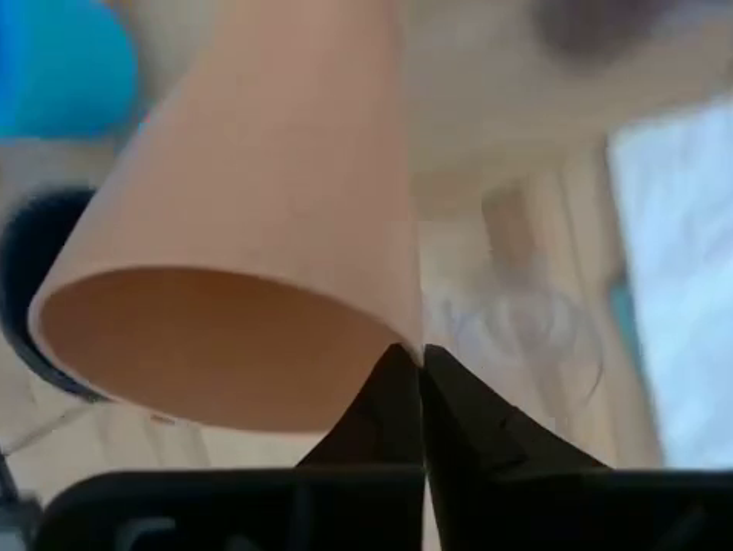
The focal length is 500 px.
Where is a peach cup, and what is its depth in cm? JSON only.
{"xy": [253, 230], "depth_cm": 8.7}
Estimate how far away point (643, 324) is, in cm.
30.7
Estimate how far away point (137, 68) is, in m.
0.283
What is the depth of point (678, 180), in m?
0.286
